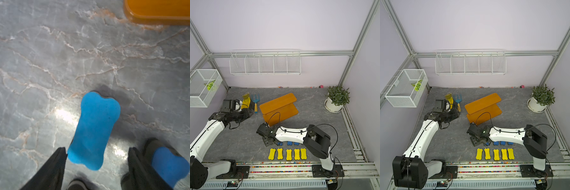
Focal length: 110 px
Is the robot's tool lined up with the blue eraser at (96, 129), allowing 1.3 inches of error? Yes.
